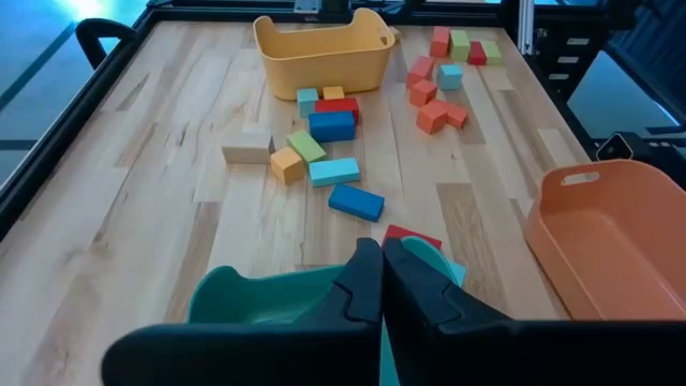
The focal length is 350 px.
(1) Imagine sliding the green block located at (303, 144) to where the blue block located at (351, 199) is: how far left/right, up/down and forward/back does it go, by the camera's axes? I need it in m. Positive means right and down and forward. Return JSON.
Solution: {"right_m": 0.062, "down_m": 0.074, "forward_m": -0.057}
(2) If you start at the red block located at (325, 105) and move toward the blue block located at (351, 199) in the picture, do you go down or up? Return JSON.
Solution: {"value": "down"}
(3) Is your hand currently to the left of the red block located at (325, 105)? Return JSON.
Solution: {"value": false}
